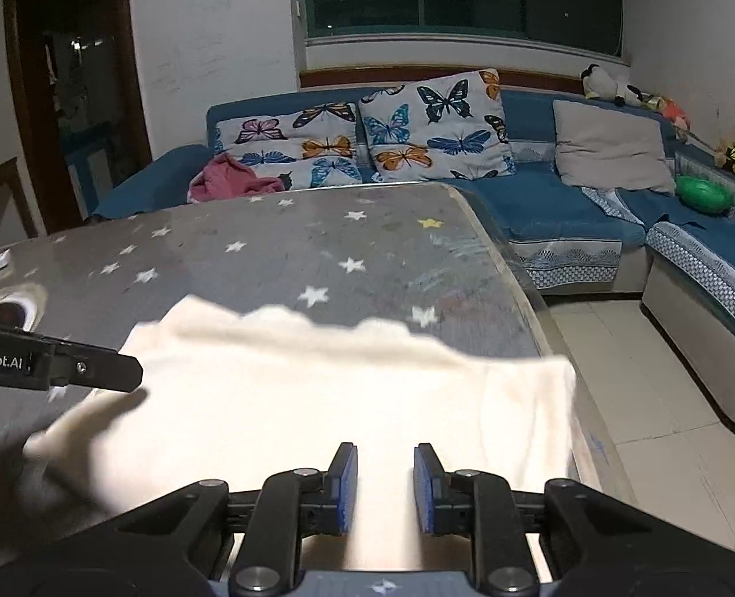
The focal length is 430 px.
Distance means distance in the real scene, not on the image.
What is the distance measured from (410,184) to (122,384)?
1.520ft

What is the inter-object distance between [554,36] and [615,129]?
1.073 m

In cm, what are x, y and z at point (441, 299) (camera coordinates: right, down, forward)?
(5.6, 0.1, 32.3)

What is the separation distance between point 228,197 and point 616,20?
2695mm

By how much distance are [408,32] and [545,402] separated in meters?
2.604

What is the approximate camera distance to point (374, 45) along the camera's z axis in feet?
6.886

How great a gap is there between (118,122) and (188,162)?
2.395 metres

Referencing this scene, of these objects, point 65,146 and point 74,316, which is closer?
point 74,316

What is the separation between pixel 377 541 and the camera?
13.3cm

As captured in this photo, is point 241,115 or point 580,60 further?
point 580,60

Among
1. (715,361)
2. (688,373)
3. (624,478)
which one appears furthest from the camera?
(688,373)

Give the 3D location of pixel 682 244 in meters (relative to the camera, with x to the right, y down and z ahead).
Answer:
(1.011, -0.209, 1.121)

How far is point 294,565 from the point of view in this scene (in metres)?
0.057

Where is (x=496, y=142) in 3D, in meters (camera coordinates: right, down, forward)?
(0.536, -0.678, 1.696)

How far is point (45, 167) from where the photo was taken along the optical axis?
1.941 metres

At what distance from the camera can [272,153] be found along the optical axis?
5.422 ft

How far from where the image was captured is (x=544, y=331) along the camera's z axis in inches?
11.18

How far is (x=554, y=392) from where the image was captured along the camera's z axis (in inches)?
8.08

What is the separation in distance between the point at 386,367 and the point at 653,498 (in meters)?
0.966

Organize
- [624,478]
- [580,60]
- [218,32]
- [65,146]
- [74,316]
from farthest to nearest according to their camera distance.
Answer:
1. [65,146]
2. [580,60]
3. [218,32]
4. [74,316]
5. [624,478]

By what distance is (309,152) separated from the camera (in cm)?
167.2

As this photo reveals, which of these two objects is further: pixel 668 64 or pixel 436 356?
pixel 668 64

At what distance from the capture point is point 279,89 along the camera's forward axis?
1824 mm
